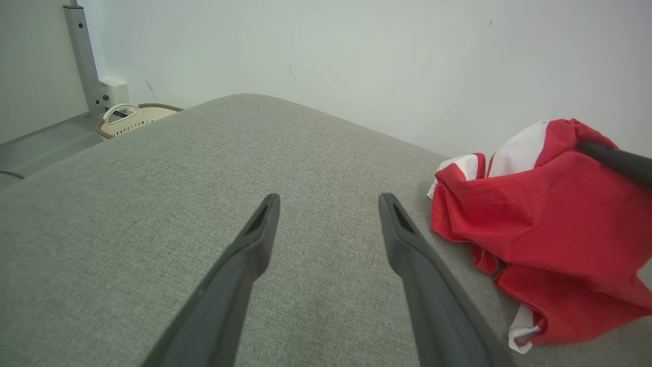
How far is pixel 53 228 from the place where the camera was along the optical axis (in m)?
0.177

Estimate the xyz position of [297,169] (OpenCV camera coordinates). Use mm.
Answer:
(-30, -7, 274)

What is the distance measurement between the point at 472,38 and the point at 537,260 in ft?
1.549

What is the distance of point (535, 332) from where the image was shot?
16.5 cm

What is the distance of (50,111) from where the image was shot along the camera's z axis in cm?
63.0

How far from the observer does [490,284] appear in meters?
0.208

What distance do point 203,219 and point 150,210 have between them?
45 millimetres

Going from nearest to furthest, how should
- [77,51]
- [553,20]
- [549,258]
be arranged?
1. [549,258]
2. [553,20]
3. [77,51]

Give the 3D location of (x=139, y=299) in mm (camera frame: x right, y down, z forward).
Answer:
(-118, 79, 153)

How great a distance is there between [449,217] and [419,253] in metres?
0.171

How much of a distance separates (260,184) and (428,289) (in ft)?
0.663

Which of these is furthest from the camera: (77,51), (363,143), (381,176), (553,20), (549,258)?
(77,51)

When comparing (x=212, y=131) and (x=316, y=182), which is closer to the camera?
(x=316, y=182)

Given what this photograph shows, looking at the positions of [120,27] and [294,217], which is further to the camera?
[120,27]

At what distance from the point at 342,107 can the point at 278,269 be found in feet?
1.622

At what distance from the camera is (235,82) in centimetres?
65.2

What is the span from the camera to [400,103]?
1.879ft

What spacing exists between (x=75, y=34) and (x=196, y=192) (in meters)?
0.763

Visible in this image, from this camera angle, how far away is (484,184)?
20.2cm

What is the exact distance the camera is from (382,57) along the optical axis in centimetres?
54.0

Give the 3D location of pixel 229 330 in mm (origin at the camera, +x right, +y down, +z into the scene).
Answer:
(-24, 39, 61)

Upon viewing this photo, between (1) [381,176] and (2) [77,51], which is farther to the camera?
(2) [77,51]

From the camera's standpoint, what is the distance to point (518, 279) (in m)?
0.196
